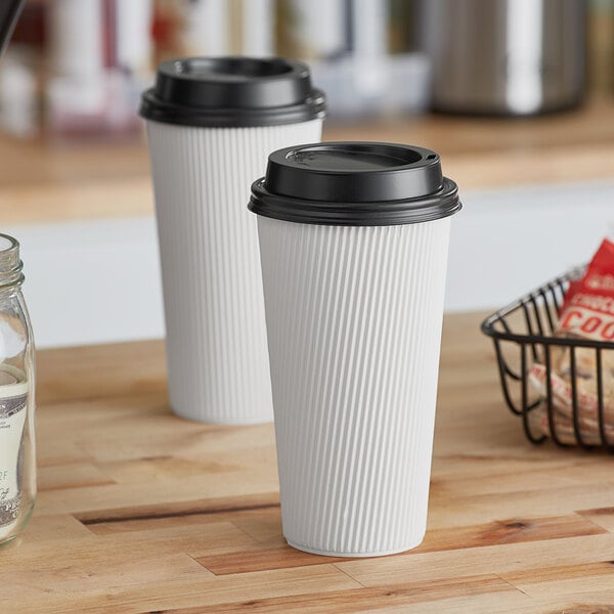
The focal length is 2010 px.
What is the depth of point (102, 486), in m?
0.98
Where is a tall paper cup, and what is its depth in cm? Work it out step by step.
Position in the image: (354, 337)
Opposite edges: (354, 143), (354, 555)
Apparent size = 555 − 143 = 412 px
Physical size ≈ 17.8 cm
Depth = focal length × physical size ÷ apparent size = 2010 × 17.8 ÷ 412 = 86.8 cm
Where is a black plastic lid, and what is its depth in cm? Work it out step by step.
Position in the image: (355, 185)
Opposite edges: (253, 183), (455, 185)
Apparent size = √((455 − 253)² + (185 − 183)²) = 202 px
Physical size ≈ 8.6 cm
Depth = focal length × physical size ÷ apparent size = 2010 × 8.6 ÷ 202 = 85.6 cm
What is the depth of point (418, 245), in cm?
85.5
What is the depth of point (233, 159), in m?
1.04
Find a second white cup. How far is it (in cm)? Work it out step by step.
Position in the image: (218, 223)
Opposite edges: (209, 420), (227, 57)
Apparent size = √((227 − 209)² + (420 − 57)²) = 363 px
Physical size ≈ 19.2 cm
Depth = focal length × physical size ÷ apparent size = 2010 × 19.2 ÷ 363 = 106.3 cm
